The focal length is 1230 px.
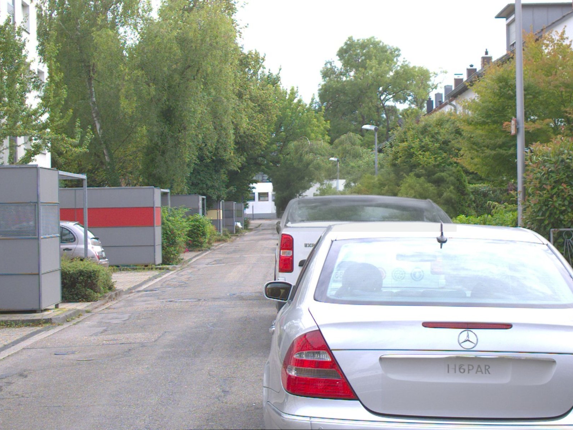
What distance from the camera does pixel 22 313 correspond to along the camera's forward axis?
19.3 m

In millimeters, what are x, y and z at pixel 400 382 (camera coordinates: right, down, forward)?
(495, 719, 5327)

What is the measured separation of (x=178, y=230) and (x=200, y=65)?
12511mm

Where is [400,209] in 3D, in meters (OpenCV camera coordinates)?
(1.21, -0.06, 13.08)

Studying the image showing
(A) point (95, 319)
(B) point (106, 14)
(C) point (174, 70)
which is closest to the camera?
(A) point (95, 319)

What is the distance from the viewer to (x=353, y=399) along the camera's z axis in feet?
17.3

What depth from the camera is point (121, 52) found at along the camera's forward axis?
1890 inches

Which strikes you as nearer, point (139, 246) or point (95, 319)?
point (95, 319)

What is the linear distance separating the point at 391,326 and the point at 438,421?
0.45 metres

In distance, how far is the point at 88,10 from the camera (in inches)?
1919

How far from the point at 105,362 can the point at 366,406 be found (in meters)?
8.15

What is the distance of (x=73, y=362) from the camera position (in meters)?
13.1

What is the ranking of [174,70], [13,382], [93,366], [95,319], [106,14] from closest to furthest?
[13,382]
[93,366]
[95,319]
[174,70]
[106,14]

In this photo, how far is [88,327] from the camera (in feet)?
57.1

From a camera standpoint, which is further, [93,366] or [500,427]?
[93,366]

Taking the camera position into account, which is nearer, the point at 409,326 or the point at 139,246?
the point at 409,326

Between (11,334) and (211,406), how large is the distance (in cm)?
764

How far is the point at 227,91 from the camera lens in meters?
52.0

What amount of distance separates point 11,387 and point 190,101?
3846cm

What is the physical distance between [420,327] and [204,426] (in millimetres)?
3691

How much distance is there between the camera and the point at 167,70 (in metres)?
47.9

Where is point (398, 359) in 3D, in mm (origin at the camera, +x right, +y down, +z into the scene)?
(474, 607, 5214)

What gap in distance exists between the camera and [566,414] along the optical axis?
523 cm
